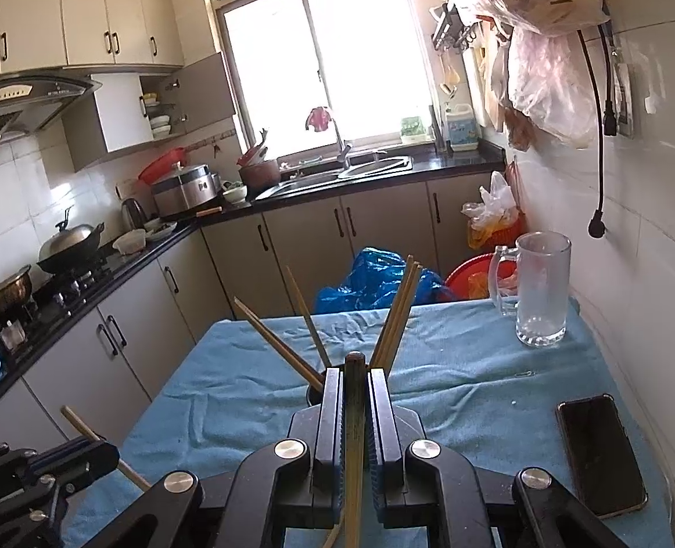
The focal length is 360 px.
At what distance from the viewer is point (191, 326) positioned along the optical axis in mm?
1543

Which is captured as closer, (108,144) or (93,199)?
(108,144)

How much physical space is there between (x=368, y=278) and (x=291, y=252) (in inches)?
27.97

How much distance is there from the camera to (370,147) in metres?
1.95

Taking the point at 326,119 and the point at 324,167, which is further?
the point at 324,167

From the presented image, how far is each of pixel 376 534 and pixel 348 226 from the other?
4.420 ft

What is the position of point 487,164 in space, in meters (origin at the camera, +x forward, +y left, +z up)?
(1.309, -0.603, 0.448)

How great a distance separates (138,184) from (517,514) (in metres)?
2.32

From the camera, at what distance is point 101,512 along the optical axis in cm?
32.1

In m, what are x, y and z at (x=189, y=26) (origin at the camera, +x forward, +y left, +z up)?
(1.704, 0.942, 1.557)

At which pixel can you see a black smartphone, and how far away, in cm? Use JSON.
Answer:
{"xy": [602, 453], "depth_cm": 26.4}

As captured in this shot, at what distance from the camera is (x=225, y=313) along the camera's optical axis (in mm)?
1827

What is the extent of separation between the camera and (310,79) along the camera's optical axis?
187.1 cm

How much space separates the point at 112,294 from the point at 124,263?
0.22m

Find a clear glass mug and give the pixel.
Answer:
(541, 291)

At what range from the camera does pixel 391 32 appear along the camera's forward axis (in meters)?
1.66

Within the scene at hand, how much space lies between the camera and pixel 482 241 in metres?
1.19

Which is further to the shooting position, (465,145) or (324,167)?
(324,167)

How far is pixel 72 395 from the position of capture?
85.5cm
